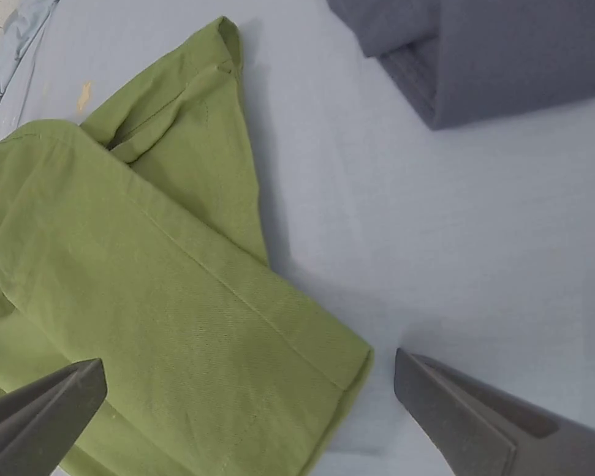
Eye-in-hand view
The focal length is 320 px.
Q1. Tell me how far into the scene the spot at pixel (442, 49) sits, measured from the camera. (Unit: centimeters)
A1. It's roughly 8.0 cm from the lens.

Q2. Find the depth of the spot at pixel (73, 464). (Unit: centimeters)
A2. Roughly 15.5 cm.

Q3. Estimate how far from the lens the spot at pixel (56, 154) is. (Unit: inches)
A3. Its depth is about 7.4 in.

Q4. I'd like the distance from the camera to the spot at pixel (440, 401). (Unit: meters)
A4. Roughly 0.073 m from the viewpoint.

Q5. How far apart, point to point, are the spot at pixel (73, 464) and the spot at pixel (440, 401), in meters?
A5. They're about 0.228 m apart.

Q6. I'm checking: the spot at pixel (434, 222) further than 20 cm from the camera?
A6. no

